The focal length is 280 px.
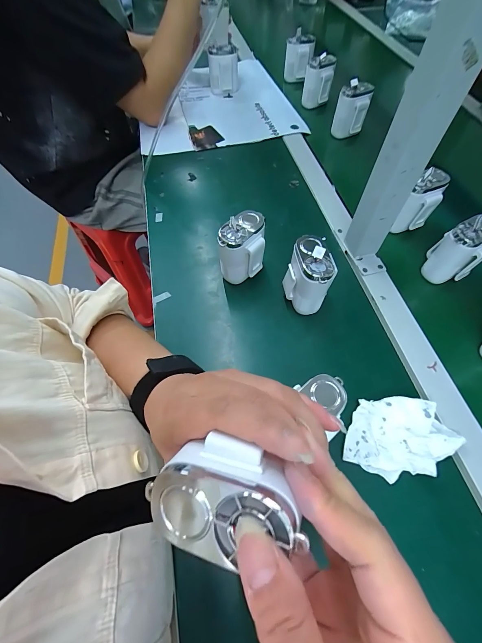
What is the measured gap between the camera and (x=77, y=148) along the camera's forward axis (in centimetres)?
66.6

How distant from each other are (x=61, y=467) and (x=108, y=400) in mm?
51

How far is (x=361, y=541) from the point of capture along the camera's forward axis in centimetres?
10.7

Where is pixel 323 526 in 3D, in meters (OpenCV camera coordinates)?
(0.033, 0.081, 0.112)

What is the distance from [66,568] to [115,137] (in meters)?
0.81

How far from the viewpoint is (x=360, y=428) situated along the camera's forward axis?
30.1 cm

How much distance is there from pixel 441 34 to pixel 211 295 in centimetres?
32.8

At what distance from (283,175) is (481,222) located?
32.7 cm

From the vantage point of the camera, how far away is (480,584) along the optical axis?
24.5 cm

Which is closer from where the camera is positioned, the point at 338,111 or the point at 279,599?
the point at 279,599

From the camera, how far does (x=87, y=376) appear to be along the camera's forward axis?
0.20 metres

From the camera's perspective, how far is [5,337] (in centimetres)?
19.5

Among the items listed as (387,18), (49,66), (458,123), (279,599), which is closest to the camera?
(279,599)

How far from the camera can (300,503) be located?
11.7 centimetres

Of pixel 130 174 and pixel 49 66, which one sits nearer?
pixel 49 66

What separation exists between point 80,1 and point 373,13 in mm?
1103

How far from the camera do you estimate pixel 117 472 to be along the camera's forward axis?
18.1 centimetres

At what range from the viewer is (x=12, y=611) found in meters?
0.12

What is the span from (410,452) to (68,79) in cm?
81.8

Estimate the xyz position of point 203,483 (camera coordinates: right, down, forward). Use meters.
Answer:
(-0.017, 0.072, 0.125)

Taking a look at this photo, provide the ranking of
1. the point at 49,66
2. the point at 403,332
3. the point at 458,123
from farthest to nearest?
1. the point at 458,123
2. the point at 49,66
3. the point at 403,332

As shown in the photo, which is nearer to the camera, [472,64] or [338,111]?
[472,64]

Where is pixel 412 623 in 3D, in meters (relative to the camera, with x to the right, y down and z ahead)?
(0.060, 0.105, 0.098)
